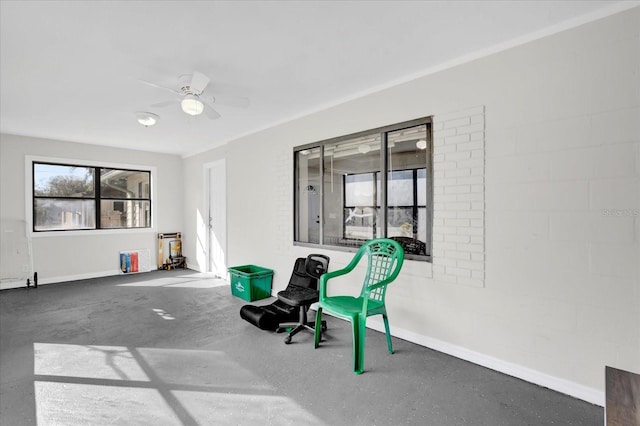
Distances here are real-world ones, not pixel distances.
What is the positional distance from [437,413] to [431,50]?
8.82 ft

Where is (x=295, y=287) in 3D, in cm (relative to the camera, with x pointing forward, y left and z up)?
(365, 28, -86)

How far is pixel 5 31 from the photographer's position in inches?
89.1

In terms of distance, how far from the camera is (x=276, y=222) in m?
4.64

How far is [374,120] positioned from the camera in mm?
3398

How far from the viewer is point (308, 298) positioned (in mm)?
3201

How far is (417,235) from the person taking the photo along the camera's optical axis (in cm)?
313

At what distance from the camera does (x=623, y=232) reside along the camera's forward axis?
78.7 inches

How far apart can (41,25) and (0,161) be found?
437cm

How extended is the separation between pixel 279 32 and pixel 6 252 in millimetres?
5910

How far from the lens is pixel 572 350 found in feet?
7.18

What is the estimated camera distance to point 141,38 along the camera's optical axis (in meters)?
2.37

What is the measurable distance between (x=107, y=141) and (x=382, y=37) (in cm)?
559

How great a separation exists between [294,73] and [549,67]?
207 cm

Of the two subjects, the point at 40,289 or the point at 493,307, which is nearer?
the point at 493,307

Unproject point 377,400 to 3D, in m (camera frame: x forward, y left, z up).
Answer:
(2.16, -0.39, -1.28)

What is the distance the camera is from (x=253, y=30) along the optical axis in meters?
2.30

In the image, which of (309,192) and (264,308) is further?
(309,192)

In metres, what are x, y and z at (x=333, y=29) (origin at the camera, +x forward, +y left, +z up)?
(2.30, -0.10, 1.33)

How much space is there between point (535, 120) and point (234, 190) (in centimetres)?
443

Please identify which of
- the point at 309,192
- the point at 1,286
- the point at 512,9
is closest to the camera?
the point at 512,9

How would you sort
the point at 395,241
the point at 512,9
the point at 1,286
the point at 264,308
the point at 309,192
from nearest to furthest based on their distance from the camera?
the point at 512,9 → the point at 395,241 → the point at 264,308 → the point at 309,192 → the point at 1,286

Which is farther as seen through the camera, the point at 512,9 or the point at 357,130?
the point at 357,130
